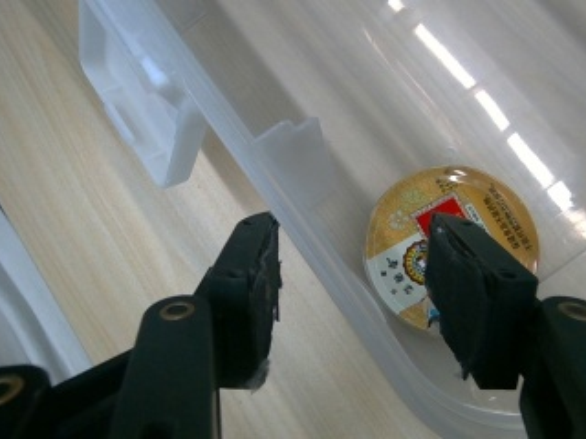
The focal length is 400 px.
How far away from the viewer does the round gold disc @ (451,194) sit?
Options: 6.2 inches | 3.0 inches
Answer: 6.2 inches
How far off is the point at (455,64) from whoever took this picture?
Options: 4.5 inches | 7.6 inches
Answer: 7.6 inches
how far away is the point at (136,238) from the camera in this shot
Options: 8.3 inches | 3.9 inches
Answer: 8.3 inches
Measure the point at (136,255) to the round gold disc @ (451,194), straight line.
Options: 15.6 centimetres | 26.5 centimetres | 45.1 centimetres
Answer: 15.6 centimetres
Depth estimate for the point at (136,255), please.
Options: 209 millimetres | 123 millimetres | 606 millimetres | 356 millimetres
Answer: 209 millimetres
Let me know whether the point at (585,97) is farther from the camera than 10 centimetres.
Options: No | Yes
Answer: Yes
